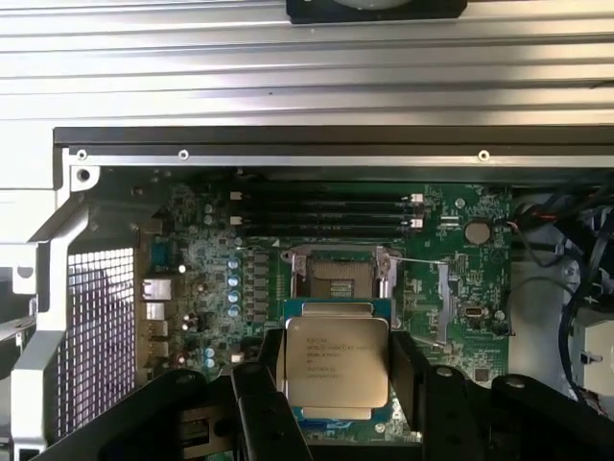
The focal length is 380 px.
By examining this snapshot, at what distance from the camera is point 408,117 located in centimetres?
33.8

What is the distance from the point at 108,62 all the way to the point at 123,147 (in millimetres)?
237

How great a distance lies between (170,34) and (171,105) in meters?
0.067

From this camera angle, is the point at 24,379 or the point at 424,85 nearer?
the point at 24,379

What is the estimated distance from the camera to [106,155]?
180mm

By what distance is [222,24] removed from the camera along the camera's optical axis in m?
0.348

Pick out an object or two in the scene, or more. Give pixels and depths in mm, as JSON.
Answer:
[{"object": "cpu", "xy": [336, 360], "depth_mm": 138}]

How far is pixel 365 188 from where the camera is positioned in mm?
323

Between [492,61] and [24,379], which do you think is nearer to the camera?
[24,379]

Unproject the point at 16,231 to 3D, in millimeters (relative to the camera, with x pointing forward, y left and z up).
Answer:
(188, 146, 2)

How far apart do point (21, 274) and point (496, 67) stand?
386mm

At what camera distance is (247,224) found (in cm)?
32.3

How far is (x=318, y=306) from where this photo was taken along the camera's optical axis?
0.480 ft

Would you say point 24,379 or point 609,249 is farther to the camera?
point 609,249

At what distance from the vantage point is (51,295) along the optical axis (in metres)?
0.198

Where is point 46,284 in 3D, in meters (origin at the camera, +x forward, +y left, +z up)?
(0.200, 0.139, -0.027)

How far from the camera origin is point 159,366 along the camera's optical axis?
322 millimetres

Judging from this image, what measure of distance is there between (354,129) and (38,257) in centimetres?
17.7
